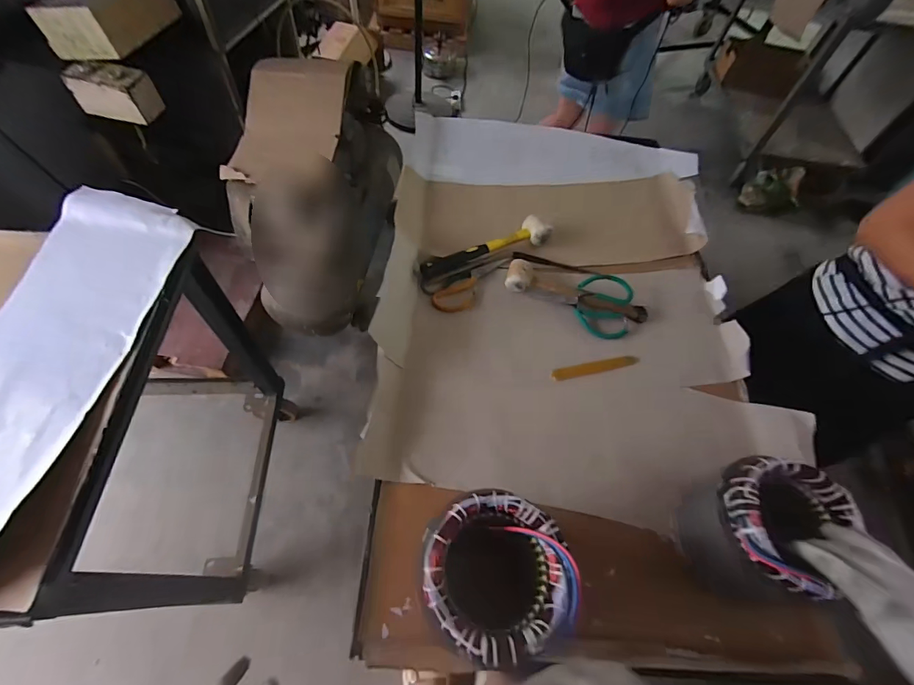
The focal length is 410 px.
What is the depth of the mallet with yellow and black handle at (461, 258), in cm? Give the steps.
Opposite edges: (419, 270), (551, 226)
Actual span ≈ 27.1 cm
Apparent span = √((551 - 419)² + (270 - 226)²) = 139 px
Depth = focal length · actual span / apparent span = 410 · 27.1 / 139 = 79.9 cm
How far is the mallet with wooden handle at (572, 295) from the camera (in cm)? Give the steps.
Opposite edges: (507, 272), (648, 314)
Actual span ≈ 26.9 cm
Apparent span = √((648 - 507)² + (314 - 272)²) = 147 px
Depth = focal length · actual span / apparent span = 410 · 26.9 / 147 = 75.0 cm
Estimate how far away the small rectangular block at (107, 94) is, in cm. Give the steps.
Opposite edges: (62, 81), (163, 102)
Actual span ≈ 27.4 cm
Apparent span = √((163 - 62)² + (102 - 81)²) = 103 px
Depth = focal length · actual span / apparent span = 410 · 27.4 / 103 = 109.1 cm
